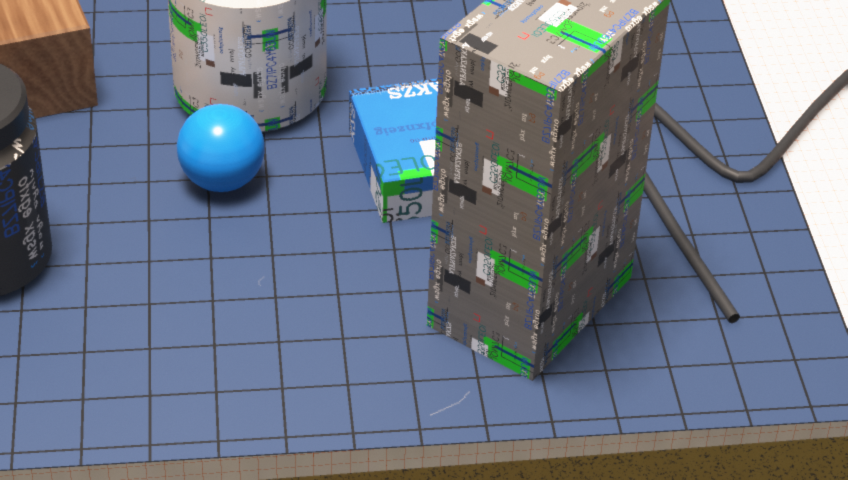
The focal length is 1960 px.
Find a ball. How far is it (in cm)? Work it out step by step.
Pixel: (220, 147)
Opposite edges: (177, 148), (264, 148)
Span in pixels = 264 - 177 = 87 px
Real span ≈ 4.2 cm
Distance from the camera = focal length · real span / span in pixels = 1960 · 4.2 / 87 = 94.6 cm
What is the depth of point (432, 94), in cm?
98.4
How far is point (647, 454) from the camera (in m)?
1.794
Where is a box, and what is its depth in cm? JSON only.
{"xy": [539, 169], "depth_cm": 79.8}
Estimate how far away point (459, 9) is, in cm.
108.7
